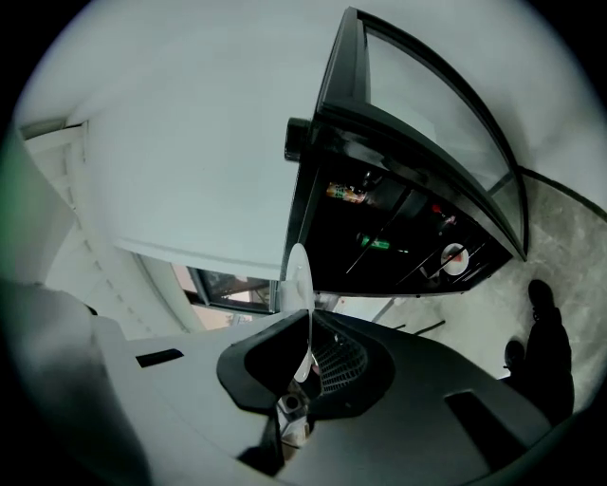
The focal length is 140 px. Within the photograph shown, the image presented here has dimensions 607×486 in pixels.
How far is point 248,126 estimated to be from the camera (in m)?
0.410

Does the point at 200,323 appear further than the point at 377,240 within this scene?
Yes

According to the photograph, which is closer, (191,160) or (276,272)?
(191,160)

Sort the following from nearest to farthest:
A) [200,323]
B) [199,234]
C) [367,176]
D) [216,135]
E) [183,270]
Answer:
[367,176] < [216,135] < [199,234] < [183,270] < [200,323]

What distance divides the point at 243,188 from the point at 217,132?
9.76 inches

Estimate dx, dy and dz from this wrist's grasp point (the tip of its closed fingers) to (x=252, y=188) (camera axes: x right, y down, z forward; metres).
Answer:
(-0.236, -0.282, 0.455)

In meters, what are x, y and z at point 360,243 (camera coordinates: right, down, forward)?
(0.181, 0.004, 0.496)

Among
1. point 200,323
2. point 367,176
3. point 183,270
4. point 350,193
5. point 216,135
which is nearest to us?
point 367,176

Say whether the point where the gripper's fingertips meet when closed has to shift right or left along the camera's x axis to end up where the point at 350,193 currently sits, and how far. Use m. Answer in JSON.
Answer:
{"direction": "right", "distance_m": 0.101}

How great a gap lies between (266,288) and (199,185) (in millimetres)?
1075

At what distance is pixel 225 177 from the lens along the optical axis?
52.0 centimetres

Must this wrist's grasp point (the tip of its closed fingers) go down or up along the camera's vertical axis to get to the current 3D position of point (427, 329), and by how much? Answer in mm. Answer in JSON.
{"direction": "down", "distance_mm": 449}

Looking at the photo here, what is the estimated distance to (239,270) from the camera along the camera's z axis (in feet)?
2.574

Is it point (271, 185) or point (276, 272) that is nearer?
point (271, 185)

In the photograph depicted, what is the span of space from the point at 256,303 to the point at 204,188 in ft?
4.336

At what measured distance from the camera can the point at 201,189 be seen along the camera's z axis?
536mm

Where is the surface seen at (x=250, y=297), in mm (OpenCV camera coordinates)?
(-630, 585, 1403)

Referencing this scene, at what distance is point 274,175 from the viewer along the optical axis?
21.11 inches

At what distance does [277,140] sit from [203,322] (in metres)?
2.331

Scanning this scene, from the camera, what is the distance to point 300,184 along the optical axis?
0.538ft

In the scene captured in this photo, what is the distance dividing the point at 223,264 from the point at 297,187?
2.592 ft

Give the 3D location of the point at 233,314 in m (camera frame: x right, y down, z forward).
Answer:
(-0.931, 0.879, 1.518)

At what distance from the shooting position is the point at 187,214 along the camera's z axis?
58.8 cm

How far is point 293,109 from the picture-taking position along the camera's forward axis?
387 mm

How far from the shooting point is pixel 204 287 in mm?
1237

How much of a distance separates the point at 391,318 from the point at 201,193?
65.81 inches

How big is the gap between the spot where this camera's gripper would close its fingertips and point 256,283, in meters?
1.329
